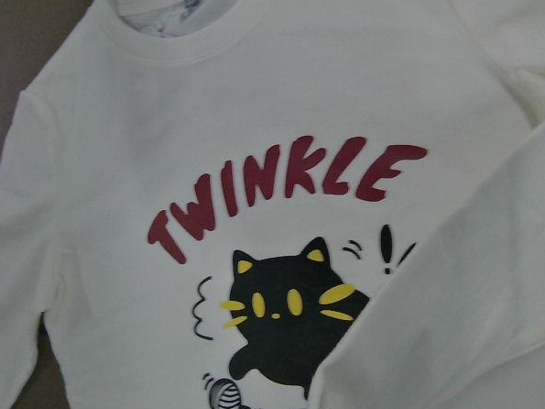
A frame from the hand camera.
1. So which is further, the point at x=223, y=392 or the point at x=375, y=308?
The point at x=223, y=392
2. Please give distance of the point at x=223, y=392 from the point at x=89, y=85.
Around 12.0 inches
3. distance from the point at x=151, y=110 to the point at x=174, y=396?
Around 9.8 inches
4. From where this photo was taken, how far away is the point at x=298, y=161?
Around 13.1 inches
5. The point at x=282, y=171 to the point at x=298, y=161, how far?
Around 0.6 inches
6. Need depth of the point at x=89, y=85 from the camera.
Around 16.0 inches
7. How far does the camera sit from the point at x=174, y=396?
Around 14.1 inches
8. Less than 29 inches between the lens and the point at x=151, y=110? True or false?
True
